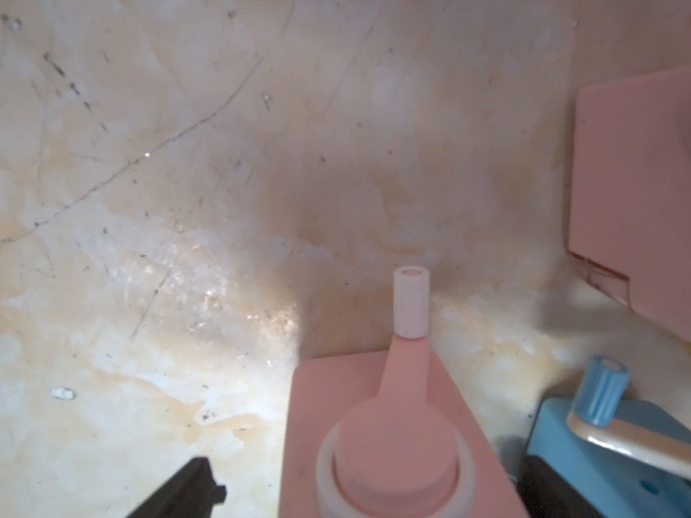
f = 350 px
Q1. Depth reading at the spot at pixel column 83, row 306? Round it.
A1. About 0.12 m

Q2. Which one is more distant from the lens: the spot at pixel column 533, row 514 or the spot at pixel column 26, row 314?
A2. The spot at pixel column 26, row 314

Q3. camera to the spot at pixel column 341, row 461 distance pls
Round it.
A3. About 0.07 m

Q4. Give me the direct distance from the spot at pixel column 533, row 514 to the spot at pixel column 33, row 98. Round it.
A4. About 0.16 m

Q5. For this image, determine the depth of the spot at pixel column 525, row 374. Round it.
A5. About 0.14 m

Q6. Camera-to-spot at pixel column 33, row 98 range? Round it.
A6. About 0.10 m

